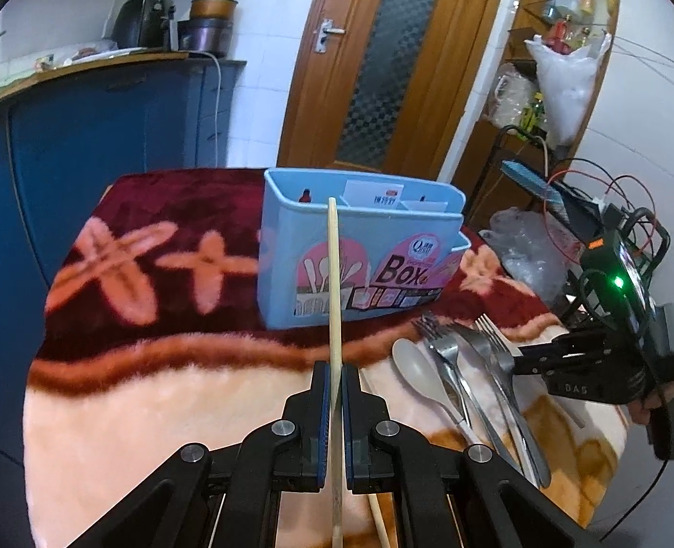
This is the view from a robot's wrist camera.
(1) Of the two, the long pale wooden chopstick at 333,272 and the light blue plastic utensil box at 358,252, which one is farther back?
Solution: the light blue plastic utensil box
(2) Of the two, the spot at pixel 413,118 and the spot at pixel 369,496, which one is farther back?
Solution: the spot at pixel 413,118
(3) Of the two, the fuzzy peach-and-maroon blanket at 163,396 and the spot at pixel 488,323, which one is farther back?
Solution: the spot at pixel 488,323
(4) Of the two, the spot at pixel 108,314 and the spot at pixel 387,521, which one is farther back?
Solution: the spot at pixel 108,314
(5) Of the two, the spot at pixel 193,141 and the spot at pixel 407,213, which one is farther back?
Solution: the spot at pixel 193,141
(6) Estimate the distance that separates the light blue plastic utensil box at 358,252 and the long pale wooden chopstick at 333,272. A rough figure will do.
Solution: about 60 mm
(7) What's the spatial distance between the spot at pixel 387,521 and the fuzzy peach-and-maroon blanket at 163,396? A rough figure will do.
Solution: about 156 mm
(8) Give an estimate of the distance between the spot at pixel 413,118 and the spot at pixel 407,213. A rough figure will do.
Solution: about 1381 mm
